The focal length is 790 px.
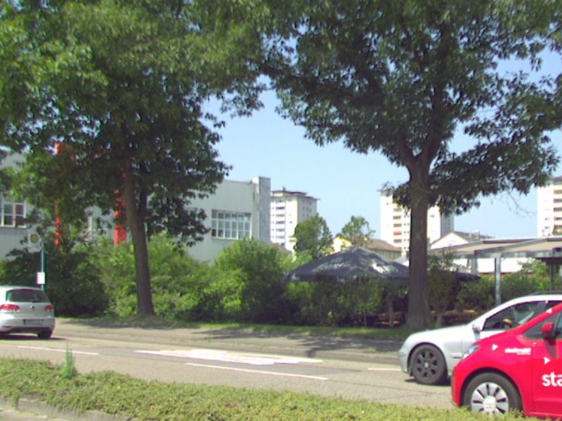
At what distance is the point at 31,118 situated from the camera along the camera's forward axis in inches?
1073

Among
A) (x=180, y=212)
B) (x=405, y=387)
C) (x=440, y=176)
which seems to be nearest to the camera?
(x=405, y=387)

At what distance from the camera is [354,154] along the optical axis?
22238 mm

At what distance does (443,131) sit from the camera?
20.3m

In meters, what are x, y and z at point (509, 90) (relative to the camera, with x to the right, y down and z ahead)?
(5.29, -2.70, 18.37)

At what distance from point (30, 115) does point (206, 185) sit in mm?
6140

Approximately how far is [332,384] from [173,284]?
3560cm

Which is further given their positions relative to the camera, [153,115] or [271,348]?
[153,115]

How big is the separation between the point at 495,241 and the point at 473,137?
597 inches

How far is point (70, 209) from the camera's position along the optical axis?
29.9 metres

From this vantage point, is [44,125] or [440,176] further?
[44,125]

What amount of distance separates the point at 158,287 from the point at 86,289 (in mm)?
5313

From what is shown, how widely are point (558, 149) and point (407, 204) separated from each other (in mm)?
4323

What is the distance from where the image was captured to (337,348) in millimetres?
18332

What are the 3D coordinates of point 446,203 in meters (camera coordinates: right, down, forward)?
(4.64, -0.17, 22.09)

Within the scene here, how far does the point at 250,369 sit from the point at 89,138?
16.7m

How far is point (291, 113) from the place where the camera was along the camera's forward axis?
25501 millimetres

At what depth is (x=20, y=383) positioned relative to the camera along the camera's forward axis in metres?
8.82

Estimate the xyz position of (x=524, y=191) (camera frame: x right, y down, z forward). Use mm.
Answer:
(6192, -467, 20000)

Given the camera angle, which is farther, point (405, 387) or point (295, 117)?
point (295, 117)

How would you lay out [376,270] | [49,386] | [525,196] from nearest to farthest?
[49,386]
[525,196]
[376,270]

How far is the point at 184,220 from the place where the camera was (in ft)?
98.4

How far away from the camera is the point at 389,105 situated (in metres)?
19.0
